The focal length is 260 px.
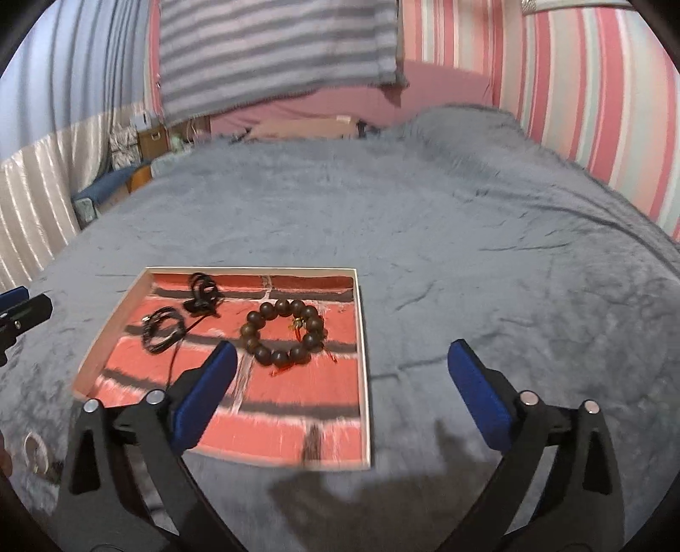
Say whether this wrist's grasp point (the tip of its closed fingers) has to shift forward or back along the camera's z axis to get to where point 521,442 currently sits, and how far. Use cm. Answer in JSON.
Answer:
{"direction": "back", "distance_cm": 8.4}

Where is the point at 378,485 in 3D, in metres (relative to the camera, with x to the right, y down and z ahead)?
(0.032, 0.175, 0.159)

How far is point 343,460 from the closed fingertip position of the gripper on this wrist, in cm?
13.3

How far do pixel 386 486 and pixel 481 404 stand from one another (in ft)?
0.502

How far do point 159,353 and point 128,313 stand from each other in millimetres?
102

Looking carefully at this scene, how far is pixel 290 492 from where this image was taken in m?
0.153

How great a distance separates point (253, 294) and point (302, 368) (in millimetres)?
138

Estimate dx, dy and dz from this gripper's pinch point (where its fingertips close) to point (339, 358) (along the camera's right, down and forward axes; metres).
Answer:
(-0.001, 0.057, 0.138)

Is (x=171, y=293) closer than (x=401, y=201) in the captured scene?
Yes

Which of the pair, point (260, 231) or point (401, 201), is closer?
point (260, 231)

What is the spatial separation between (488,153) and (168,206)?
38.03 inches

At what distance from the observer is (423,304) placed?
33.1cm

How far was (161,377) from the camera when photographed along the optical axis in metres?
0.227

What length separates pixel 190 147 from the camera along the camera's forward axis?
62.63 inches

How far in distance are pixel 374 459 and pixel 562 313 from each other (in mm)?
296

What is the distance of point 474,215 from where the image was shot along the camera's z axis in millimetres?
517

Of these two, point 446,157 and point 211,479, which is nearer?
point 211,479

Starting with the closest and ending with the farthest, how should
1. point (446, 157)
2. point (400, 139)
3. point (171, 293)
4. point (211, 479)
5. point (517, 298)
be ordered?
point (211, 479) → point (517, 298) → point (171, 293) → point (446, 157) → point (400, 139)

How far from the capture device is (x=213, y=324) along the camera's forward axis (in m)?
0.297

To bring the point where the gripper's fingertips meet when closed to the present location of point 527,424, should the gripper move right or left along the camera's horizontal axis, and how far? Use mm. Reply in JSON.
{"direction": "right", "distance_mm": 52}

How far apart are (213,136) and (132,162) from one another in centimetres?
70.3

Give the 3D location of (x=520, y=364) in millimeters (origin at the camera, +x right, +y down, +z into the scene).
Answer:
(202, 106, 229)

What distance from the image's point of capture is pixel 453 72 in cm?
128.1

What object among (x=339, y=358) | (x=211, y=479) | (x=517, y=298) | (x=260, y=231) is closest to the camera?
(x=211, y=479)

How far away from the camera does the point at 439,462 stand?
16.8 centimetres

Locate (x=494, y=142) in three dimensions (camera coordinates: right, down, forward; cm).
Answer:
(64.6, -53.6, 86.9)

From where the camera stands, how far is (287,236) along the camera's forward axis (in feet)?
1.521
